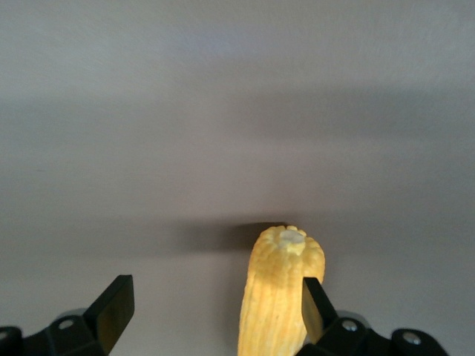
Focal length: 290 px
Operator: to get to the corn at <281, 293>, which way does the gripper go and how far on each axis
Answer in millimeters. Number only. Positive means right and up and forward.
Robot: +37, -12, +11
